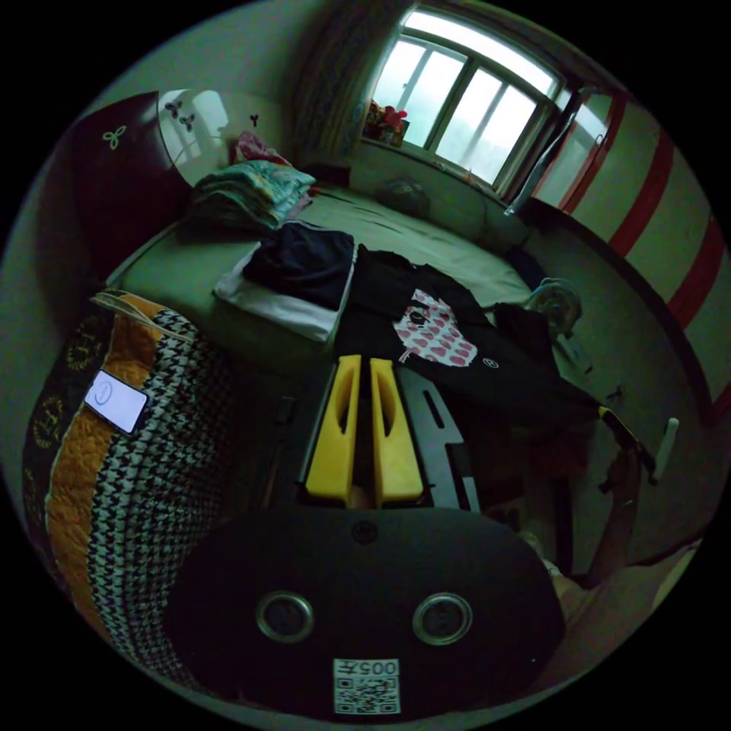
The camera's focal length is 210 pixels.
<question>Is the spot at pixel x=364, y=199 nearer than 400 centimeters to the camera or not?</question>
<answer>yes</answer>
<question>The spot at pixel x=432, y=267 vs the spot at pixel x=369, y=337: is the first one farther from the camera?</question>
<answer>yes</answer>
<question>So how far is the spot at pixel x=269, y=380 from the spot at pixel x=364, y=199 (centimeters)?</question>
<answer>roughly 196.8 centimeters</answer>
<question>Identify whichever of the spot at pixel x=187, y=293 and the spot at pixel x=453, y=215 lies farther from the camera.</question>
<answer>the spot at pixel x=453, y=215</answer>
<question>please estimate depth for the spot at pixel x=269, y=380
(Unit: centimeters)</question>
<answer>roughly 71.5 centimeters</answer>
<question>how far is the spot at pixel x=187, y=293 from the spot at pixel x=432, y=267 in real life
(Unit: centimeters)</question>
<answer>roughly 115.6 centimeters</answer>
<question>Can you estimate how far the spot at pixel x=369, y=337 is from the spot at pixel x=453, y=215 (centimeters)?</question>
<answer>roughly 227.4 centimeters</answer>
